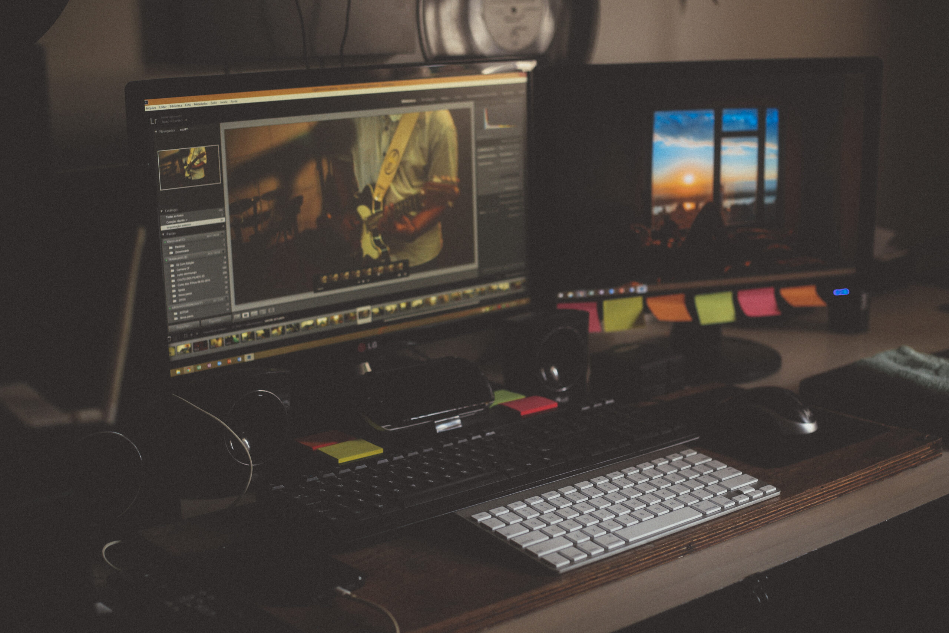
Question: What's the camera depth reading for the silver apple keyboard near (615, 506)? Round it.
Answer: I'd estimate 125 centimetres.

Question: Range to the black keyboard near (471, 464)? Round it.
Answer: That's 130 centimetres.

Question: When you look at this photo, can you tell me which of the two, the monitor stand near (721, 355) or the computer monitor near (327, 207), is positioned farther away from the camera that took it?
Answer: Farther: the monitor stand

